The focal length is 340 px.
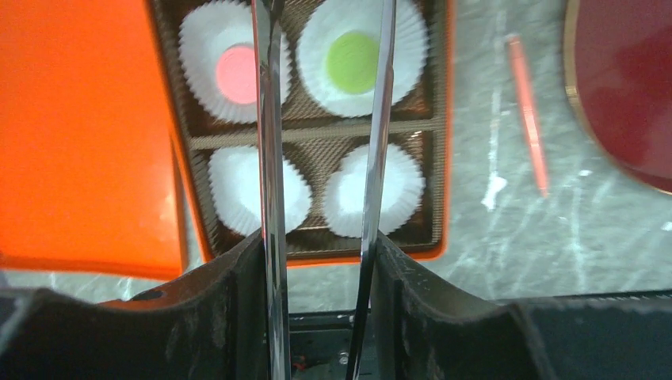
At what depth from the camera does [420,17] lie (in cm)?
24.6

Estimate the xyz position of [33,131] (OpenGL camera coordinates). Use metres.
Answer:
(-0.272, 0.055, -0.306)

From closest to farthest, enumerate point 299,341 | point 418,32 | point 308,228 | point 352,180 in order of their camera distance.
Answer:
point 418,32 → point 352,180 → point 308,228 → point 299,341

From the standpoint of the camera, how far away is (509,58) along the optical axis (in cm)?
27.7

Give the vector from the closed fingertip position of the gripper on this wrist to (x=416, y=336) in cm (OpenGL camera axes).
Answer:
(2.1, -0.9, 8.7)

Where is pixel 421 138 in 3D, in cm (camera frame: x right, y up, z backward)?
(7.0, 4.3, -27.6)

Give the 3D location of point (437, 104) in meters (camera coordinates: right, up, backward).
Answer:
(0.074, 0.064, -0.246)

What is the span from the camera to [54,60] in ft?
0.935

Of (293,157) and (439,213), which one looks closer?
(439,213)

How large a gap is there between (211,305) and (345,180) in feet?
0.717

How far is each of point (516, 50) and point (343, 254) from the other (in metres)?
0.219

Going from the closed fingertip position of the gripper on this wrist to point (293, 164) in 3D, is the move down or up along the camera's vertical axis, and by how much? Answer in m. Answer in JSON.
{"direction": "up", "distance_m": 0.041}

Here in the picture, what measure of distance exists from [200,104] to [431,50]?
0.593 feet

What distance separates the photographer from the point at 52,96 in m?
0.295

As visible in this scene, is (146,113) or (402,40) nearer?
(402,40)

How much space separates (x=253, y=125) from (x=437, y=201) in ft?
0.520

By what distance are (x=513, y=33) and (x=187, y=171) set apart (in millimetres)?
280

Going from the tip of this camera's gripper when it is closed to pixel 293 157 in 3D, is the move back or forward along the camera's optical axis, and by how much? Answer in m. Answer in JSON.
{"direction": "forward", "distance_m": 0.146}

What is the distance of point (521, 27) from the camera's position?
26.9cm

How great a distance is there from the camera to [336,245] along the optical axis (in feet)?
0.985

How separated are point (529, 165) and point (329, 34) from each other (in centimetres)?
20.9

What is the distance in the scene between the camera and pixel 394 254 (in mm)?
107

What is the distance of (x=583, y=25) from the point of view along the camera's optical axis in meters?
0.266

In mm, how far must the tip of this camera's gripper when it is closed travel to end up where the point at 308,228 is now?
162

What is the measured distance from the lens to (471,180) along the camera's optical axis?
31.3 centimetres

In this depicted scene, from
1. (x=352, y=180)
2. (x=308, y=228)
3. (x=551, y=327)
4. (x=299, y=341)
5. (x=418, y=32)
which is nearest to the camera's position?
(x=551, y=327)

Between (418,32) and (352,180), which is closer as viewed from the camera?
(418,32)
